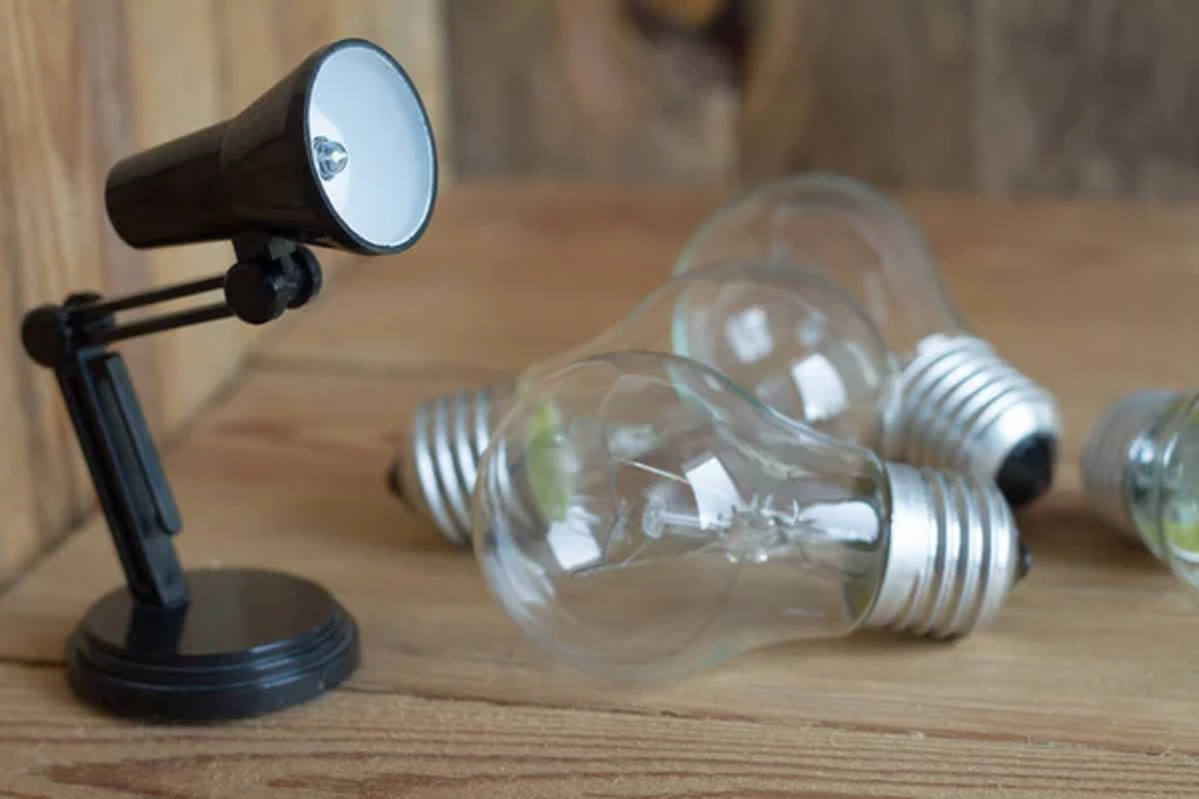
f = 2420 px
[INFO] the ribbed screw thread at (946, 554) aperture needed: 27 mm
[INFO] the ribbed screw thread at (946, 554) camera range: 393 mm
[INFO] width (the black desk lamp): 61 mm
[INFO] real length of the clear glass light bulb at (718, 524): 92 mm
